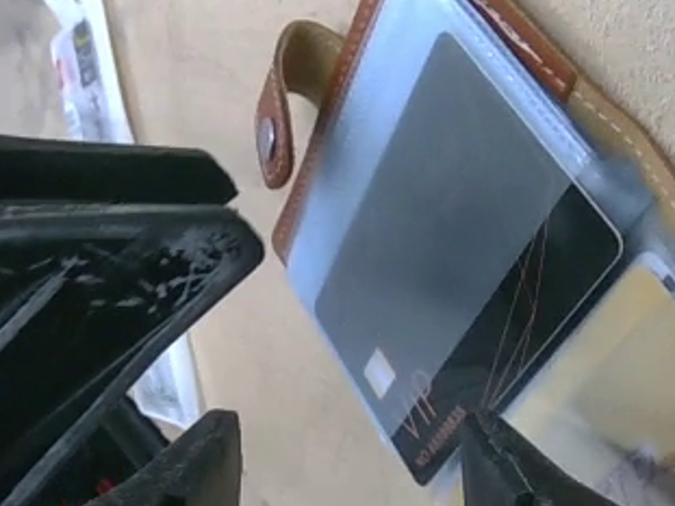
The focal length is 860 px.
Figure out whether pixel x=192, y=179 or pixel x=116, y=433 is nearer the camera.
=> Pixel x=192, y=179
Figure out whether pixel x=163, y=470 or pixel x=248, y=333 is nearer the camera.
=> Pixel x=163, y=470
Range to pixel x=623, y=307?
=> ~13.6 cm
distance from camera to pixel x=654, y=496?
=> ~13.9 cm
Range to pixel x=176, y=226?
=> ~15.5 cm
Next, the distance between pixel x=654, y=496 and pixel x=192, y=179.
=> ~11.3 cm
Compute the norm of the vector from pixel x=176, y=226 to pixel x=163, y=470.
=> ~5.6 cm
